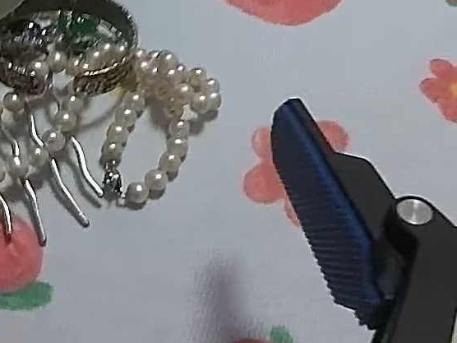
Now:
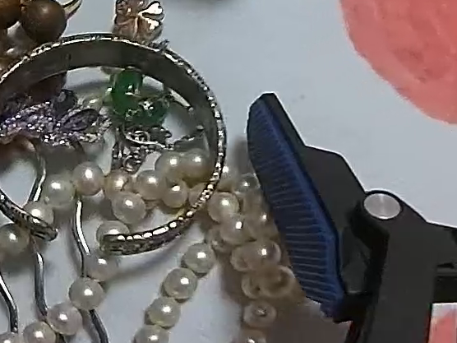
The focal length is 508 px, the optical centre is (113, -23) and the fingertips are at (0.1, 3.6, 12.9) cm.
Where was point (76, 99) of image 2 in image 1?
[39, 25]
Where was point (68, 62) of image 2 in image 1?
[31, 9]
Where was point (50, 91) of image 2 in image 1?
[22, 25]
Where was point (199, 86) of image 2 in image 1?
[116, 5]
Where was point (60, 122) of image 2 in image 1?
[30, 38]
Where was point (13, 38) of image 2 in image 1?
out of view
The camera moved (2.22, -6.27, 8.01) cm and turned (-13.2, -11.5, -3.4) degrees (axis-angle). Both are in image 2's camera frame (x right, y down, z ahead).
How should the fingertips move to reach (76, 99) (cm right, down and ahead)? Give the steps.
Same point in image 1: (39, 25)
Lens distortion: small
Corrected for the turn = (39, 25) rotated by (13.2, 11.5, 3.4) degrees = (143, -94)
Disparity in y = -94 − 99 = -193 px
Pixels from centre = -94 − (-23) = -71 px
Depth = (focal length × move down − pixels from centre × move ahead) / disparity = (508 × (-6.27) − (-71) × 8.01) / (-193) = (-3185.16 − (-568.71)) / (-193) = -2616.45 / (-193) = 13.6 cm
Right of the camera = (x − centre x) × depth / focal length = (76 − 113) × 13.6 / 508 = -1.0 cm
Down from the camera = (y − centre y) × depth / focal length = (99 − (-23)) × 13.6 / 508 = 3.3 cm
Offset = (right, down, depth) − fingertips = (-1.0, 3.3, 13.6) − (0.1, 3.6, 12.9) = (-1.1, -0.3, 0.7) cm
Is that point where the fingertips would close? maybe
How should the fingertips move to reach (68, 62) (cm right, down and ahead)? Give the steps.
Same point in image 1: (31, 9)
Lens distortion: small
Corrected for the turn = (31, 9) rotated by (13.2, 11.5, 3.4) degrees = (135, -111)
Disparity in y = -111 − 62 = -173 px
Pixels from centre = -111 − (-23) = -88 px
Depth = (focal length × move down − pixels from centre × move ahead) / disparity = (508 × (-6.27) − (-88) × 8.01) / (-173) = (-3185.16 − (-704.88)) / (-173) = -2480.28 / (-173) = 14.3 cm
Right of the camera = (x − centre x) × depth / focal length = (68 − 113) × 14.3 / 508 = -1.3 cm
Down from the camera = (y − centre y) × depth / focal length = (62 − (-23)) × 14.3 / 508 = 2.4 cm
Offset = (right, down, depth) − fingertips = (-1.3, 2.4, 14.3) − (0.1, 3.6, 12.9) = (-1.4, -1.2, 1.4) cm
Is that point where the fingertips would close? no
